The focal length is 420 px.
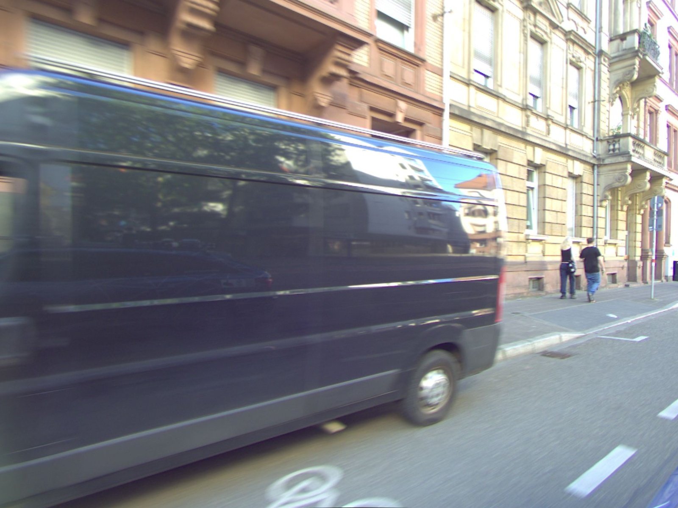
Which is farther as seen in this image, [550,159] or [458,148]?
[550,159]

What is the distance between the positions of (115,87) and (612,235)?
18.5 metres

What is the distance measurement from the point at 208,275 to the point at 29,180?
36.2 inches

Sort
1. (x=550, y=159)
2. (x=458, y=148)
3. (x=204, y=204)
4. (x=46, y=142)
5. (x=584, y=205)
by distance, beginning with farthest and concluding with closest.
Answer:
(x=584, y=205)
(x=550, y=159)
(x=458, y=148)
(x=204, y=204)
(x=46, y=142)

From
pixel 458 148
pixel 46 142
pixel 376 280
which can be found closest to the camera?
pixel 46 142

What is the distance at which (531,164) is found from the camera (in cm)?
1265

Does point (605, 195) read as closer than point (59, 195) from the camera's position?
No

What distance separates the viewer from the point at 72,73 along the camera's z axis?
203 cm

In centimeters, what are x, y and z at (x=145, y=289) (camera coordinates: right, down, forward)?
(-101, 18, 227)

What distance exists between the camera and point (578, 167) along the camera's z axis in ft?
45.7

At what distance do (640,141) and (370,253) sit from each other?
16569 millimetres

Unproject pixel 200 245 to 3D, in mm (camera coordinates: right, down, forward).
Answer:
(-787, -45, 2434)

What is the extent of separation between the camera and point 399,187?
332cm

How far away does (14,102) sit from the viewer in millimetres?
1919

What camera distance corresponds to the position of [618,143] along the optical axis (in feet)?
47.4

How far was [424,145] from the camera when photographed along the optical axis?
364 centimetres

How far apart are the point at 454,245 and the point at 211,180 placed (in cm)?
219

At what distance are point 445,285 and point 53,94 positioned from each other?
9.66 feet

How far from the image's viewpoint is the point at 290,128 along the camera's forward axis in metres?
2.75

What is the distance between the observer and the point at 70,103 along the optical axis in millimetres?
2077

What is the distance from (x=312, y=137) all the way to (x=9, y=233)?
174 cm

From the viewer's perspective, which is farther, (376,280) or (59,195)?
(376,280)

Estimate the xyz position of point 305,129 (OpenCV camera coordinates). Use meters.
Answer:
(-0.23, -0.81, 2.84)
